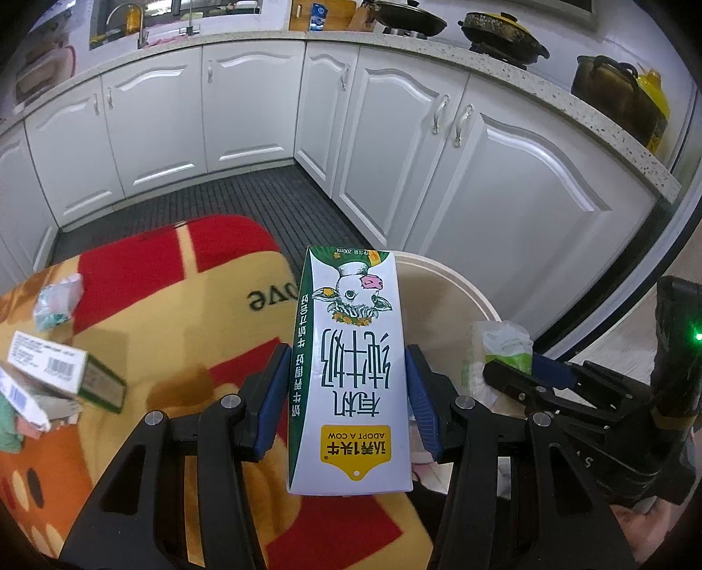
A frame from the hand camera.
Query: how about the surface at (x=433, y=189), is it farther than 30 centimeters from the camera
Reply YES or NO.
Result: YES
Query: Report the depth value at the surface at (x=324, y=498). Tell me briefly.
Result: Close to 12.0 centimeters.
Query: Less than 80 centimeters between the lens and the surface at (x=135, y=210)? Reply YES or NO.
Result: NO
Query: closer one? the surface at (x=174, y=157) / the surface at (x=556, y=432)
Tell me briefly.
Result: The surface at (x=556, y=432), I think.
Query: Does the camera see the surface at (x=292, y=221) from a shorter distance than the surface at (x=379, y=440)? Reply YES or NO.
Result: NO
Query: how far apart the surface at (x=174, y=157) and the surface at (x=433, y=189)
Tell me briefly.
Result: I get 113.2 centimeters.
